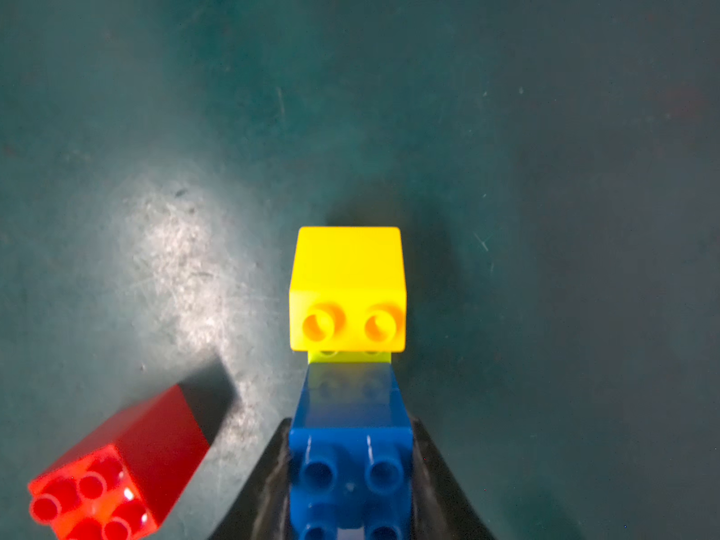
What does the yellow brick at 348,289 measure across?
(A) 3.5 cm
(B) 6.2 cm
A
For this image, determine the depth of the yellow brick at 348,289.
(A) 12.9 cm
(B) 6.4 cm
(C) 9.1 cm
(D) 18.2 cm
C
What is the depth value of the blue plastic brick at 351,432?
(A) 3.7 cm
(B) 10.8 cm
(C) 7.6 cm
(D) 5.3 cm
C
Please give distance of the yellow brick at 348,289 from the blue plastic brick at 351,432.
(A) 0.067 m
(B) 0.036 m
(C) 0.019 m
B
